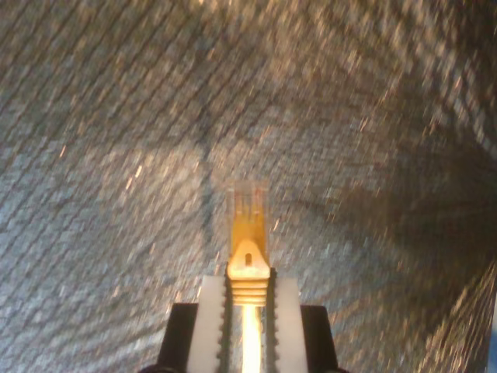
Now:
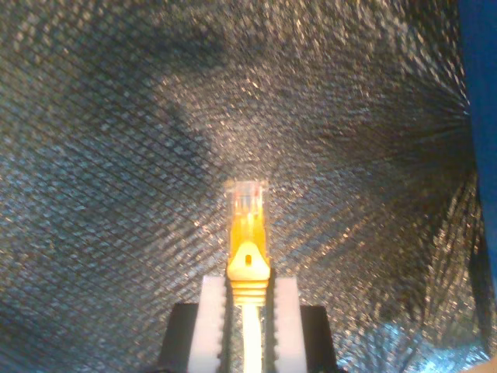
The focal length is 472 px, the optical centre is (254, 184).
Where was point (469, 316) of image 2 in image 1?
out of view
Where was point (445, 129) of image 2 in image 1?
[472, 207]
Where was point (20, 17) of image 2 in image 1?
out of view
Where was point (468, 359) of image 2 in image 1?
out of view
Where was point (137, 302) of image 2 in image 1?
out of view
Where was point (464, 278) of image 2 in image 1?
out of view
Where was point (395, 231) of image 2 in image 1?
[375, 333]
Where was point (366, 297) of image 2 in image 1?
out of view
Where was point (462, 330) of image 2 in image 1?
out of view
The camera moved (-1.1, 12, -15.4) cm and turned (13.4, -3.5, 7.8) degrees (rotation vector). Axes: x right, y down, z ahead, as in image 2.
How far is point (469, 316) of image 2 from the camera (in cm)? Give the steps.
Match in image 1: out of view, so can't triangulate
Depth by eye ≈ 45.4 cm
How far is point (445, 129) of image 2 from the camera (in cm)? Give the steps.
Match in image 1: (472, 207)
Lens distortion: small
With the camera's turn undone = (472, 207) rotated by (-13.4, 3.5, -7.8) degrees = (525, 289)
Parallax in y = 289 - 129 = 160 px
Pixels from centre = 289 - 184 = 105 px
Depth = (focal length × move down - pixels from centre × move ahead) / parallax = (472 × 12 - 105 × (-15.4)) / 160 = (5664 - (-1617)) / 160 = 7281 / 160 = 45.5 cm
